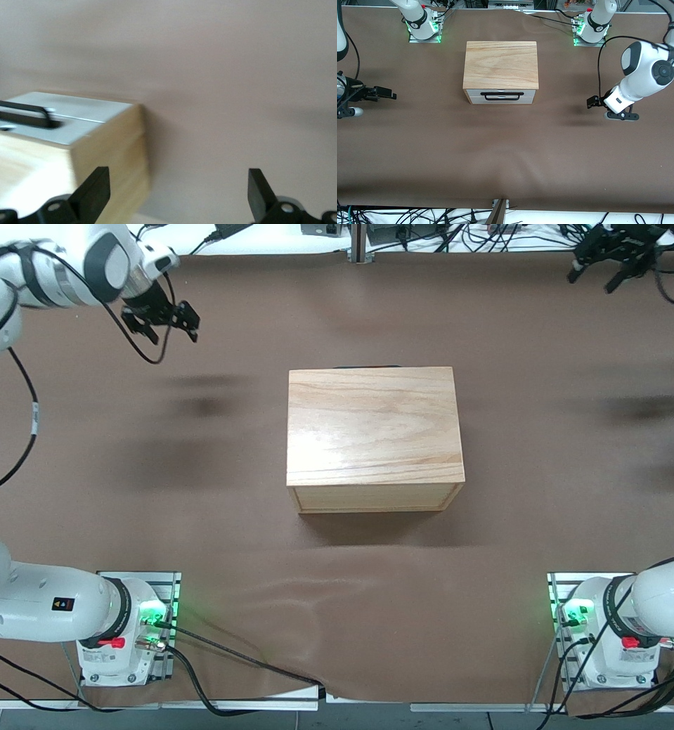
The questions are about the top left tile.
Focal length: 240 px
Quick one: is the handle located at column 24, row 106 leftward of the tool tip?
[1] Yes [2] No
1
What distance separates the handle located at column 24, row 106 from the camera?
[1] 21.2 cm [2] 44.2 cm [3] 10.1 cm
2
